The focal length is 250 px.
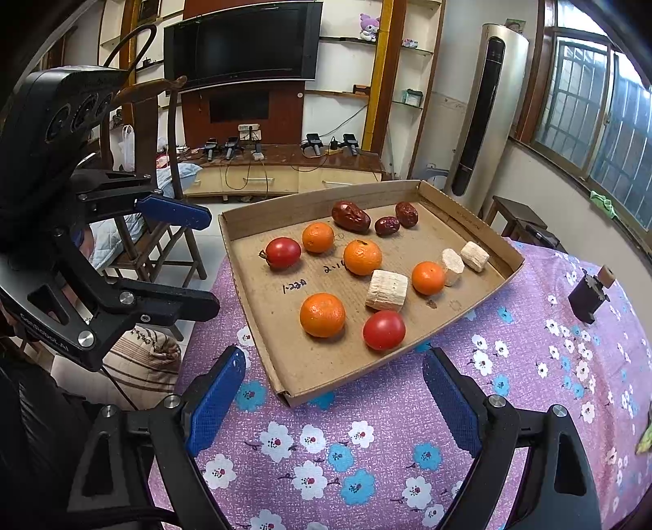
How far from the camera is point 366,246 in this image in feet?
0.750

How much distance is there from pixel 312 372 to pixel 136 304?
12.7cm

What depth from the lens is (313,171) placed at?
1.595 m

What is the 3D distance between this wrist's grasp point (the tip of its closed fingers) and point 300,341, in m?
0.067

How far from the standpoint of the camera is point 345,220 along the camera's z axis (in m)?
0.281

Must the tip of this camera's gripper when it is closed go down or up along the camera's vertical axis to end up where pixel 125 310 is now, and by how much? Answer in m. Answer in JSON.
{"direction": "up", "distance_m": 0.024}

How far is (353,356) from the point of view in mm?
186

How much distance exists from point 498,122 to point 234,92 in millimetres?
1984

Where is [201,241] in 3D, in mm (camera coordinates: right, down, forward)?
(-823, -244, 1406)

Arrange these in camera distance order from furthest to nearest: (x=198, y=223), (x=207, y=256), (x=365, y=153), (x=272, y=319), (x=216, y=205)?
(x=365, y=153), (x=216, y=205), (x=207, y=256), (x=272, y=319), (x=198, y=223)

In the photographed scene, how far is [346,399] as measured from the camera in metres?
0.170

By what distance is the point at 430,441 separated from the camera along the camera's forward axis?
149 millimetres

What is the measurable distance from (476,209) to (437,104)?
926 mm

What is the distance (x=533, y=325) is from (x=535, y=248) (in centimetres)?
20.7

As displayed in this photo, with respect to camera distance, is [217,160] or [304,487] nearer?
[304,487]

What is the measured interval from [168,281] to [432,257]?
4.273 ft

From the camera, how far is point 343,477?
0.128 m

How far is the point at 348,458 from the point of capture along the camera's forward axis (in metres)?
0.139

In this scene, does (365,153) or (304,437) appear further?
(365,153)

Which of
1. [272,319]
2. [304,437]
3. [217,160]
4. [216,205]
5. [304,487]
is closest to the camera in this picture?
[304,487]

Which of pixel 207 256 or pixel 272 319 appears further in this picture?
pixel 207 256

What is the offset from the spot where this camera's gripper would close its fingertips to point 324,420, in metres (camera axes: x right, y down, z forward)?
(-0.007, 0.062, 0.028)

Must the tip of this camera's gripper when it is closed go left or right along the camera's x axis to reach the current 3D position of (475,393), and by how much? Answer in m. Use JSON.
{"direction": "right", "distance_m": 0.050}

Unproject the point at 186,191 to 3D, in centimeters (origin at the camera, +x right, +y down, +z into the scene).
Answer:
(-112.8, -69.4, 161.0)

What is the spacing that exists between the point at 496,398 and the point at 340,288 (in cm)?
17.4

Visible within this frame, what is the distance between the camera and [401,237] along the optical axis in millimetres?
297

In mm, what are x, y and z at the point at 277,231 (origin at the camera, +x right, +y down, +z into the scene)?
(-65, -57, 285)
